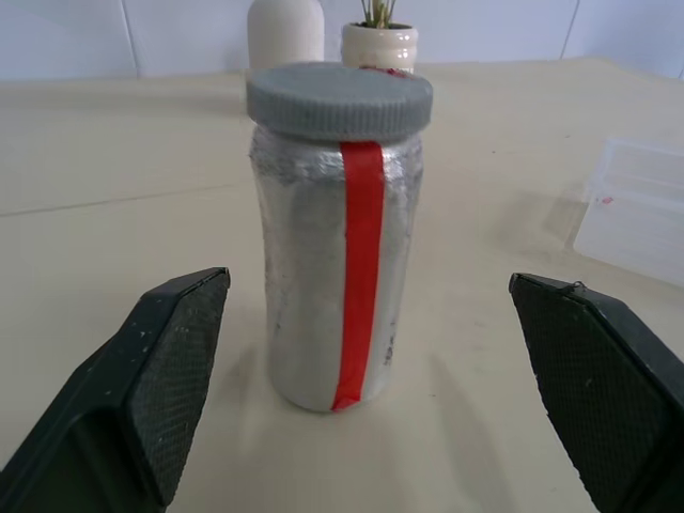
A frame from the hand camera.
(1) At what distance from the camera does the point at (605, 285) appear (cm)? Reply in plain English.
Solution: 21.9cm.
(2) Is it the point at (493, 480) or the point at (261, 15) that's farther from the camera? Reply in plain English.
Solution: Farther: the point at (261, 15)
(3) I'm trying to figure out if the point at (165, 319) or the point at (612, 221) is closer to the camera. Which? Reply in plain English.
Solution: The point at (165, 319) sits closer.
(4) Between the point at (399, 265) and the point at (261, 15), what's the distance (cm)? Reply in plain English.
Solution: About 37.6cm apart.
(5) Need depth of the point at (399, 265) from the camera. Use cm. Reply in plain English.
Solution: The depth is 13.1cm.
